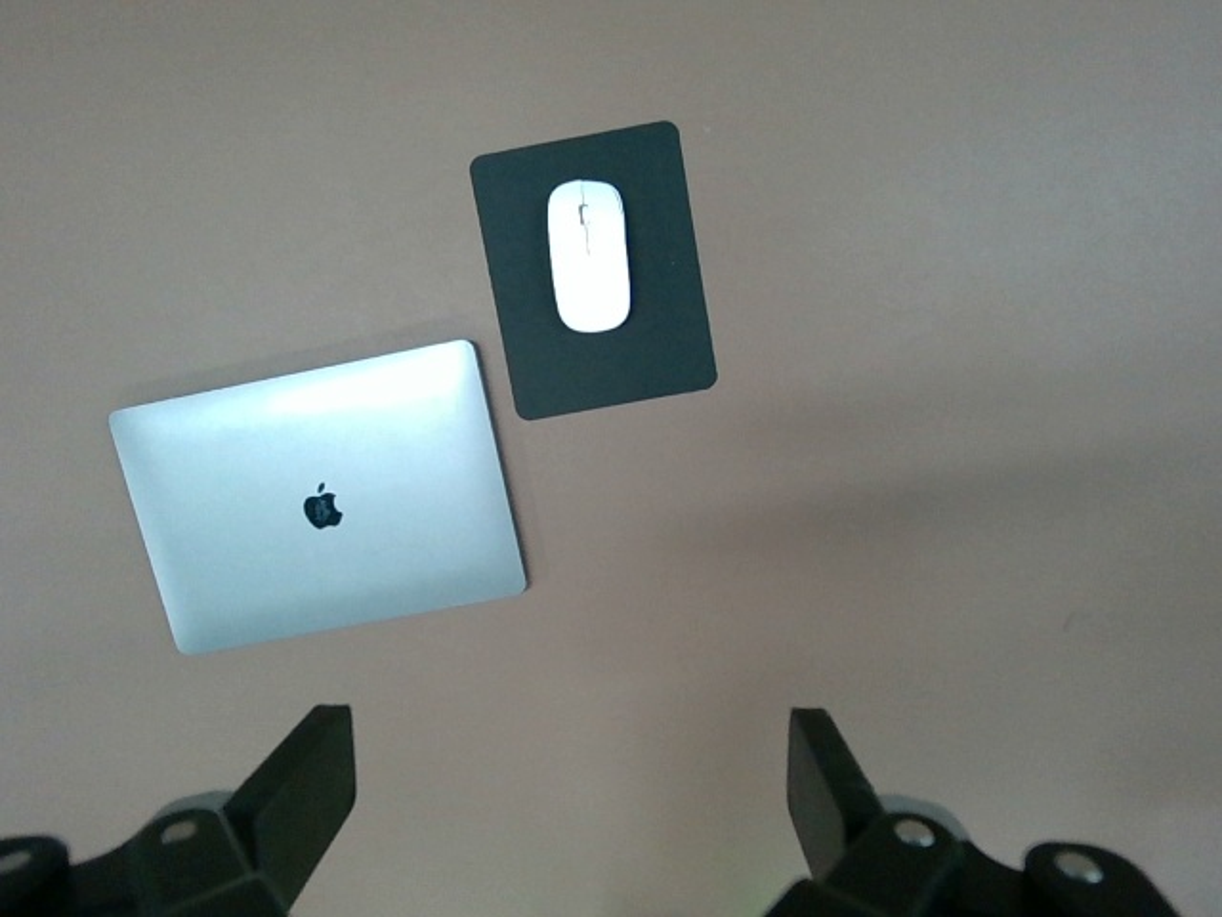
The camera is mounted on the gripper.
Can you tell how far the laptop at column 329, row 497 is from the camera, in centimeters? About 60.0 cm
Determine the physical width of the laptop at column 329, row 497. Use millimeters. About 210 mm
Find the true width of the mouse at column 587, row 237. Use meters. About 0.057 m
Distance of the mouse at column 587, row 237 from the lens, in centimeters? About 54.9 cm
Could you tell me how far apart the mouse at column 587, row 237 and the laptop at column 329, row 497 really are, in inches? About 11.5 in
